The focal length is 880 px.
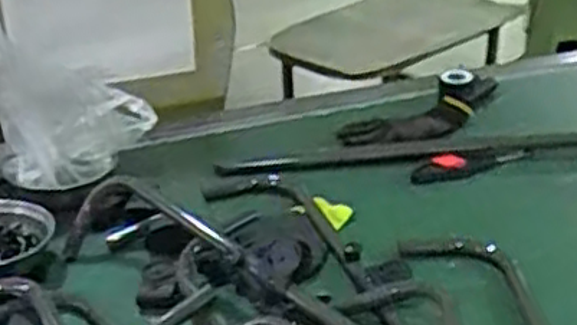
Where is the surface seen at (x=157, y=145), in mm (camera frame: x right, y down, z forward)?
(-188, -24, 1260)

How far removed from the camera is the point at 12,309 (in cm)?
93.3

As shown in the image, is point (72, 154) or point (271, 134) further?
point (271, 134)

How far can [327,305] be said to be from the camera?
35.20 inches

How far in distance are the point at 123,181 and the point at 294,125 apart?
349 millimetres

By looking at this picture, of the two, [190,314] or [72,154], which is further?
[72,154]

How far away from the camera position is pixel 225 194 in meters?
1.18

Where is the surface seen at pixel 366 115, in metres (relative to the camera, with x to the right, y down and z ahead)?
(0.120, -0.072, 1.365)

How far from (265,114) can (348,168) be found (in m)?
0.21

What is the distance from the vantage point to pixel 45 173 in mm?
1114

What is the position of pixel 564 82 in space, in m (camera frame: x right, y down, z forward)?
(0.450, -0.130, 1.449)

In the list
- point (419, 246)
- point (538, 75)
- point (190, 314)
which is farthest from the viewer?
point (538, 75)

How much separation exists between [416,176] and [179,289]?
0.42 metres

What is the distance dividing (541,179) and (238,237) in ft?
1.41

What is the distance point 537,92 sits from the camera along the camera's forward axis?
1427 millimetres

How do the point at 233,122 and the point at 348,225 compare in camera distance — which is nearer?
the point at 348,225

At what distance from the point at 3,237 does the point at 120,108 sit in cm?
21.8

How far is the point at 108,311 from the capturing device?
925 mm

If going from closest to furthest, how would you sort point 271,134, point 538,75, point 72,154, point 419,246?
point 419,246 → point 72,154 → point 271,134 → point 538,75

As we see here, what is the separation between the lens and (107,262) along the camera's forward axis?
1.04m

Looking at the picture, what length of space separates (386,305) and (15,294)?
398mm

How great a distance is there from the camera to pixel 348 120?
136.1 centimetres

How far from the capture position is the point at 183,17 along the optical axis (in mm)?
1456
